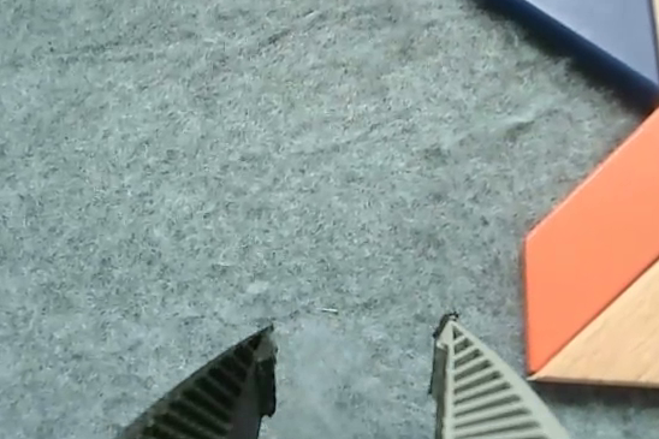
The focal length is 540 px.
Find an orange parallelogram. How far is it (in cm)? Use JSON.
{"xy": [616, 224], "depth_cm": 13.2}
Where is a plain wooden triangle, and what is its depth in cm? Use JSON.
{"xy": [633, 344], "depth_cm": 12.7}
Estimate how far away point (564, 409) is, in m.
0.136
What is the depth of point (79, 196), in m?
0.188
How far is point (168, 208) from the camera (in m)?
0.178
